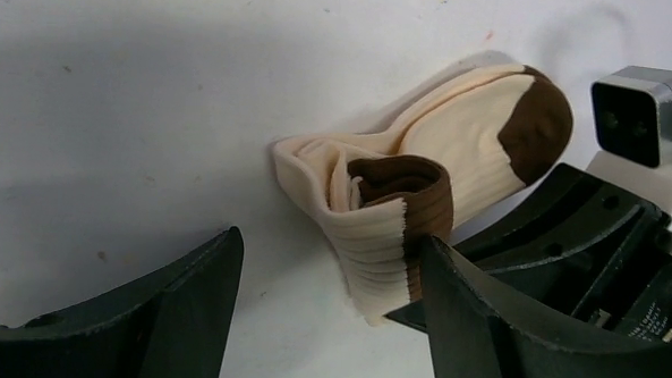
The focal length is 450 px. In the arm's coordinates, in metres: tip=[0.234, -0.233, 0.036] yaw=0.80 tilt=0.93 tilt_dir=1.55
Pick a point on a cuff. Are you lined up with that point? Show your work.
Cuff: at (407, 200)
Going straight down, the gripper lands at: (328, 242)
Gap right in the picture ≈ 0.014 m
Gap up in the picture ≈ 0.017 m
Picture right, in the arm's axes = (cos(yaw), sin(yaw)) = (cos(0.80), sin(0.80)) = (0.697, 0.717)
Picture up, in the arm's axes = (-sin(yaw), cos(yaw)) = (-0.717, 0.697)
Move = gap right * picture right + gap up * picture up = 0.014 * (0.697, 0.717) + 0.017 * (-0.717, 0.697) = (-0.002, 0.022) m
New position = tip + move = (0.234, -0.233) + (-0.002, 0.022) = (0.232, -0.211) m
Distance to move = sqrt((-0.002)^2 + 0.022^2) = 0.022 m
Lined up (within 0.02 m)? 0.022 >= 0.02, so no
